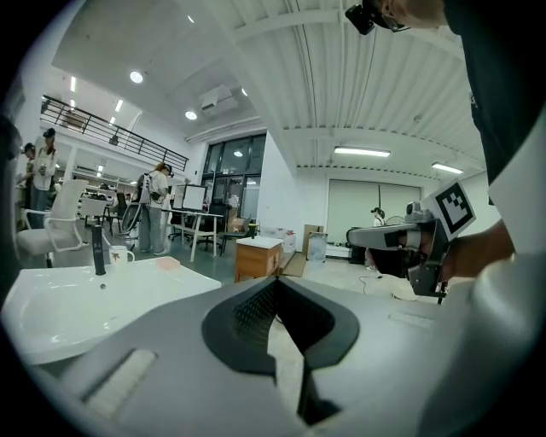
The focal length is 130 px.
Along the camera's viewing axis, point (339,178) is 3.8 meters out.
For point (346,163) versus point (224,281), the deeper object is point (346,163).
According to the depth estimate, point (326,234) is 3.3 meters from the camera.
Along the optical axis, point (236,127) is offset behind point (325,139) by 2.5 meters.
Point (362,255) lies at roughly 3.2 meters from the camera.
